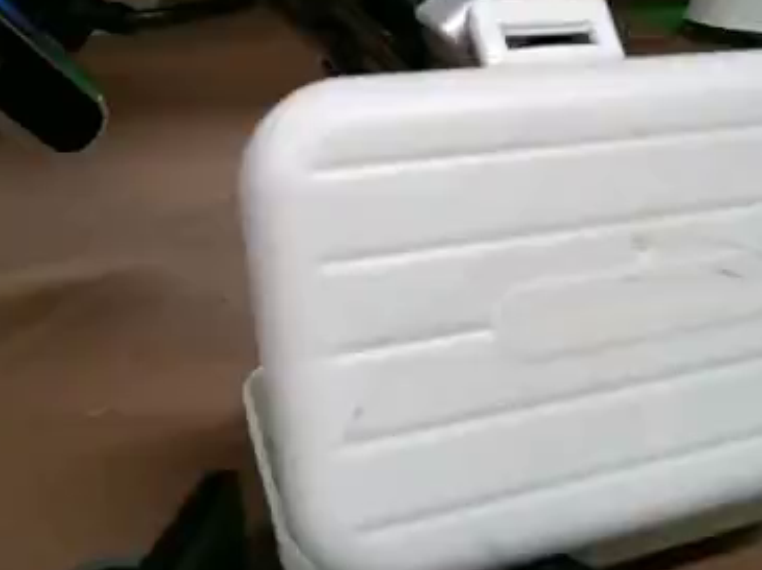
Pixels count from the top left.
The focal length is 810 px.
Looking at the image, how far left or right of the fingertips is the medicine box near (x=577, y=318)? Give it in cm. Right by 2.8 cm
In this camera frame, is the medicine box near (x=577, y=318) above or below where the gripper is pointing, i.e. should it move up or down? Up
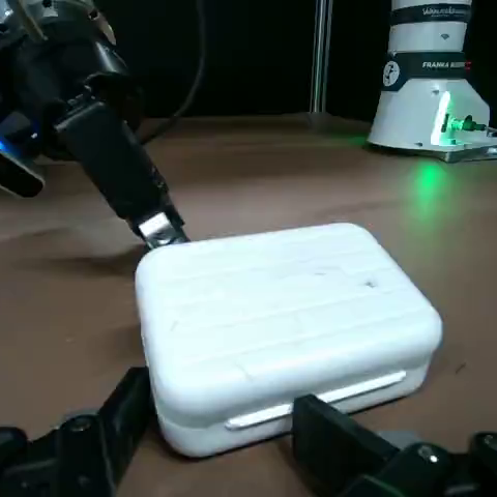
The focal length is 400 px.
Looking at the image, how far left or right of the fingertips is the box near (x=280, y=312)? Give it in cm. Right by 1.9 cm
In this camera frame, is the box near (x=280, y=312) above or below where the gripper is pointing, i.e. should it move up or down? Up
